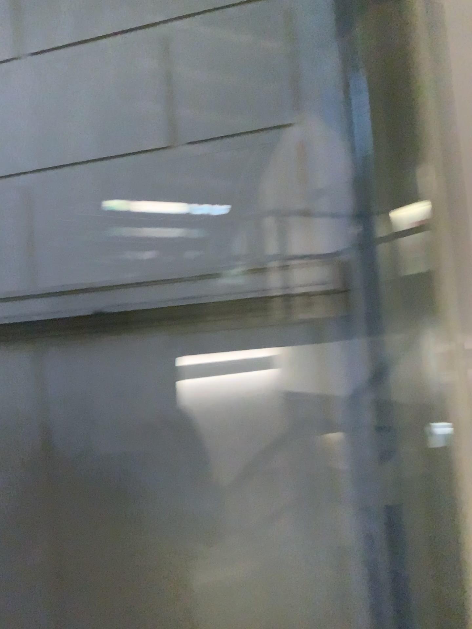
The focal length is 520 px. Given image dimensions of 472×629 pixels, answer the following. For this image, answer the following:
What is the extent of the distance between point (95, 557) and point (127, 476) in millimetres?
277

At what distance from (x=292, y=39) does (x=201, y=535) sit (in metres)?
1.50

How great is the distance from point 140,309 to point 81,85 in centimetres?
77

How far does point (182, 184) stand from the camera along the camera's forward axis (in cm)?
162

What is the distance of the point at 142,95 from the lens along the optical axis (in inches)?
65.4

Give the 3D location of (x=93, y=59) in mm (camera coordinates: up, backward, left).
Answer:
(815, -1716, 463)

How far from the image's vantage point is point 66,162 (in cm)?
170

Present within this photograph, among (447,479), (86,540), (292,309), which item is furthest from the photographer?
(86,540)

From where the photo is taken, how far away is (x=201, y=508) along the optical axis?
156cm

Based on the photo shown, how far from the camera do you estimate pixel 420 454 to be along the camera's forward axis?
1300 millimetres

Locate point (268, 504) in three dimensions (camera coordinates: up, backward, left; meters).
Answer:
(-0.57, -1.52, -0.10)

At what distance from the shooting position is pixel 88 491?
1656mm

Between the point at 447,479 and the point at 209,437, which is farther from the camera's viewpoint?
the point at 209,437

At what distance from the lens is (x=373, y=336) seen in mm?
1443

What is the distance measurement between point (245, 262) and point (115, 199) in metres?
0.47

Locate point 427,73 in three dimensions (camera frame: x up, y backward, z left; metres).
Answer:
(0.31, -0.70, -0.26)

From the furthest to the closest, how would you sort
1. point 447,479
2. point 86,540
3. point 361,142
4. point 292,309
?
point 86,540 > point 292,309 > point 361,142 > point 447,479

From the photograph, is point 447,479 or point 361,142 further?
point 361,142

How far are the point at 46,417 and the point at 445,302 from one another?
53.9 inches

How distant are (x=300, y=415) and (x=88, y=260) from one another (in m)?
0.81

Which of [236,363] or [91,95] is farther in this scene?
[91,95]

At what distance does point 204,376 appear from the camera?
1.58m

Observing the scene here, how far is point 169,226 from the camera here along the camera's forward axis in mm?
1624
